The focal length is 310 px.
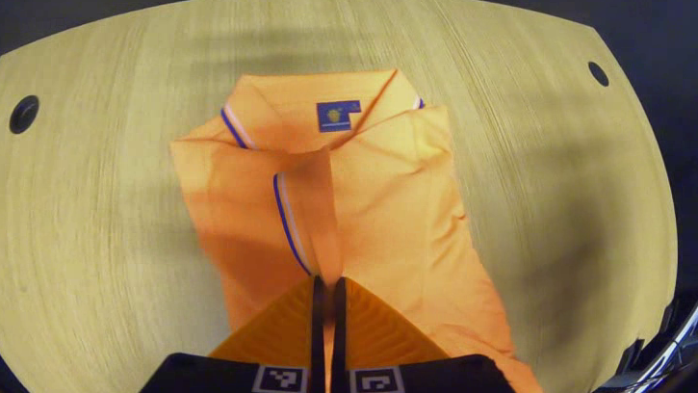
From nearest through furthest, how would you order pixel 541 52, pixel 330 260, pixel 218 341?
pixel 330 260 → pixel 218 341 → pixel 541 52

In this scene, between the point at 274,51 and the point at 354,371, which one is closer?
the point at 354,371

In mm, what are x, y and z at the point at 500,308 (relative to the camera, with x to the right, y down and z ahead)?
(137, 120, 241)

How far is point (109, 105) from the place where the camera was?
9.09 inches

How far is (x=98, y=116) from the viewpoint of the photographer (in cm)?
22.7

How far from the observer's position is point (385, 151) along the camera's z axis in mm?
251

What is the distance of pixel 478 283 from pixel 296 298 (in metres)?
0.18

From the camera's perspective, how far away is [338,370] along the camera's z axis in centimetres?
8.3

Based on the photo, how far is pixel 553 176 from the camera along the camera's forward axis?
0.934ft

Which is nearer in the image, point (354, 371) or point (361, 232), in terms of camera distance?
point (354, 371)

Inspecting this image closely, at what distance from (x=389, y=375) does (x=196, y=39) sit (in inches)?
13.87

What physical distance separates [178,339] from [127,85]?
0.927ft

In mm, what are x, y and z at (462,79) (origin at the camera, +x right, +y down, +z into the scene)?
(125, -138, 294)

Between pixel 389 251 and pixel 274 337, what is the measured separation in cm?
14.8

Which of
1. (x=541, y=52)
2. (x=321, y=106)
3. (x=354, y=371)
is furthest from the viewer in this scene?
(x=541, y=52)

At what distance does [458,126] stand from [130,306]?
14.04 inches

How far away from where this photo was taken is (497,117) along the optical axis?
28.9cm

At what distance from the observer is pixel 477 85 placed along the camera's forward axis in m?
0.29

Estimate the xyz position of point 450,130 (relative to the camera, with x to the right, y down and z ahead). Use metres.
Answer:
(0.098, -0.069, 0.277)

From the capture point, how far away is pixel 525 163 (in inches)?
11.11

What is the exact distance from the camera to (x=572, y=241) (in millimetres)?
273

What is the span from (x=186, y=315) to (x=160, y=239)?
0.246ft

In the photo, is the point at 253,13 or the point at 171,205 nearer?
the point at 171,205
